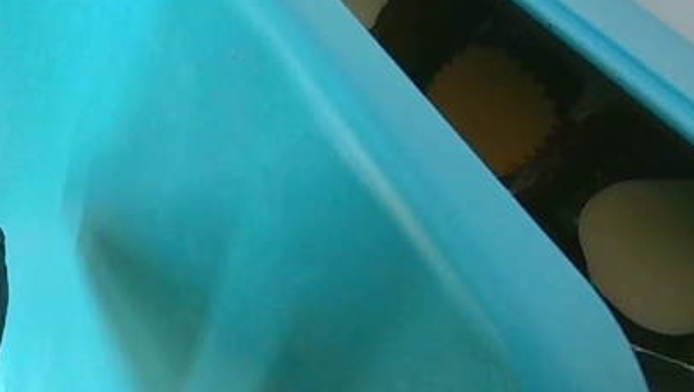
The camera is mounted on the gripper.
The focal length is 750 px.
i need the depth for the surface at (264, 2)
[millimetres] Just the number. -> 91
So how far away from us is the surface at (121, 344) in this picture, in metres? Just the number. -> 0.137
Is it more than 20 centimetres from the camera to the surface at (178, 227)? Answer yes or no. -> No
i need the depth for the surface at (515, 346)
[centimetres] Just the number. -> 7.4
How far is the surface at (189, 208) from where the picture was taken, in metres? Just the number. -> 0.111
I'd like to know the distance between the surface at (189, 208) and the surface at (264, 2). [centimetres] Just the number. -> 3.5
